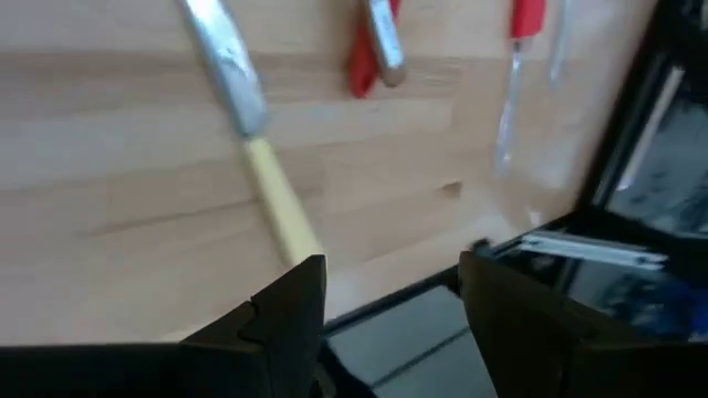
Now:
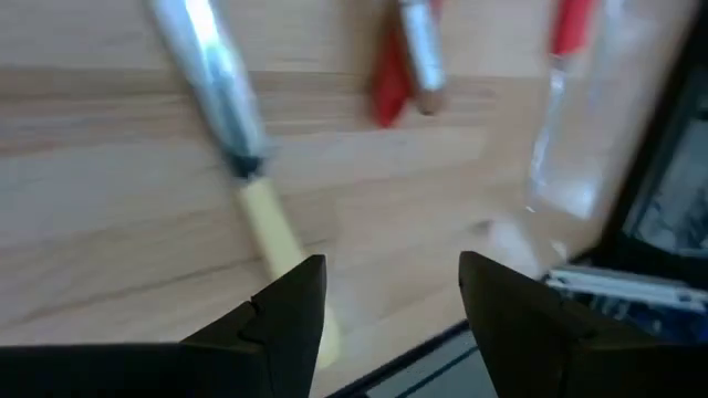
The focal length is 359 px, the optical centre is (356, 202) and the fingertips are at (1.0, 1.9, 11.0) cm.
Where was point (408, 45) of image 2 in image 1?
[375, 32]
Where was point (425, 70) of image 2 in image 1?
[387, 51]
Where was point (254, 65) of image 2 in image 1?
[255, 49]
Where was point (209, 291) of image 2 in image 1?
[216, 224]
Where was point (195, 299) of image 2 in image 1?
[206, 229]
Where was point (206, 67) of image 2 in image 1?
[220, 51]
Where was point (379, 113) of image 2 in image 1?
[354, 86]
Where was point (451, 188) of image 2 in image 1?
[422, 152]
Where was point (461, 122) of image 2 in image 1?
[428, 95]
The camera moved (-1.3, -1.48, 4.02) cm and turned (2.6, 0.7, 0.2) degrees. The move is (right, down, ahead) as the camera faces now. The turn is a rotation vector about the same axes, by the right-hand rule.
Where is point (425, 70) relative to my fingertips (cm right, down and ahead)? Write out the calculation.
Same point in image 1: (387, 51)
Lens distortion: small
Without the rotation = (387, 51) rotated by (-2.6, -0.7, -0.2) degrees = (382, 70)
Shift in x = 382 - 425 = -43 px
Pixels from centre = 382 - 356 = 26 px
Depth = (focal length * move right - pixels from centre * move ahead) / shift = (359 * (-1.3) - 26 * 4.02) / (-43) = (-466.7 - 104.52) / (-43) = -571.22 / (-43) = 13.3 cm
Right of the camera = (x - centre x) * depth / focal length = (425 - 356) * 13.3 / 359 = 2.6 cm
Down from the camera = (y - centre y) * depth / focal length = (70 - 202) * 13.3 / 359 = -4.9 cm
From the fingertips = (right, down, depth) - fingertips = (2.6, -4.9, 13.3) - (1.0, 1.9, 11.0) = (1.6, -6.8, 2.3) cm
Would closing now pinch that exact spot? no
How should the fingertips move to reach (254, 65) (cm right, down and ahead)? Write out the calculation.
Same point in image 1: (255, 49)
Lens distortion: small
Without the rotation = (255, 49) rotated by (-2.6, -0.7, -0.2) degrees = (252, 68)
Shift in y = 68 - 65 = 3 px, too small to triangulate
Depth by eye ≈ 11.6 cm
Right of the camera = (x - centre x) * depth / focal length = (254 - 356) * 11.6 / 359 = -3.3 cm
Down from the camera = (y - centre y) * depth / focal length = (65 - 202) * 11.6 / 359 = -4.4 cm
From the fingertips = (right, down, depth) - fingertips = (-3.3, -4.4, 11.6) - (1.0, 1.9, 11.0) = (-4.3, -6.3, 0.6) cm
Would closing now pinch that exact spot? no
